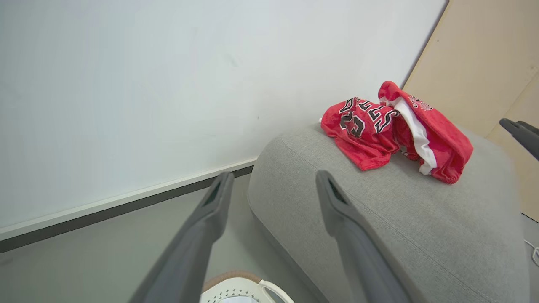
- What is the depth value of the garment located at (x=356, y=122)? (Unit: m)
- Depth: 0.443 meters.
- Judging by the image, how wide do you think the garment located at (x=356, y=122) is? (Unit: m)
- Something like 0.168 meters.
